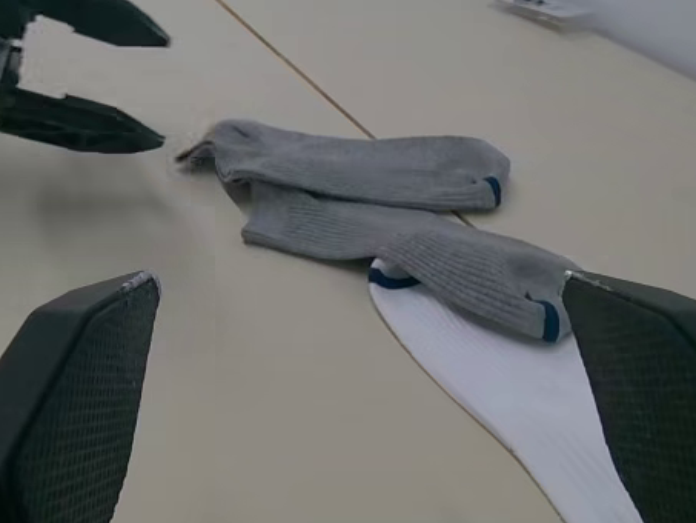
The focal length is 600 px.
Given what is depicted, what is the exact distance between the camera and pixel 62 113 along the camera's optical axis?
0.267 metres

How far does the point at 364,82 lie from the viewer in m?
0.492

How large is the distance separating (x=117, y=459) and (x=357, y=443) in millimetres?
155

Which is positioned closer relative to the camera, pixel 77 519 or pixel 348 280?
pixel 77 519

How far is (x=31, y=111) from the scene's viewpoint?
10.25 inches

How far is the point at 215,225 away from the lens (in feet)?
1.025

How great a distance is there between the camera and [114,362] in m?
0.079

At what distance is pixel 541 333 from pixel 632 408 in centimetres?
19.1

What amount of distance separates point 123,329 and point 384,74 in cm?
46.7

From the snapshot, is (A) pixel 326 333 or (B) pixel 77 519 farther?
(A) pixel 326 333

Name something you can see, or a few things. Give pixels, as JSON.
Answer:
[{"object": "white sock", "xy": [530, 400]}]

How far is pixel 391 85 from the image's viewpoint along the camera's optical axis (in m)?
0.496

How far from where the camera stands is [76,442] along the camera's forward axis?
0.221ft

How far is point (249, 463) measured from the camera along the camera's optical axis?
0.211 metres

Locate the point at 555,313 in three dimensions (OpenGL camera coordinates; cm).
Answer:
(9.2, -2.3, -27.5)

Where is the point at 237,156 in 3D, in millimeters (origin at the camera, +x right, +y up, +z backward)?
(-66, 62, -351)

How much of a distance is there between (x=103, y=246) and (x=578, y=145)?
0.347 m

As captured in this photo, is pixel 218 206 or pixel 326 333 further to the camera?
pixel 218 206
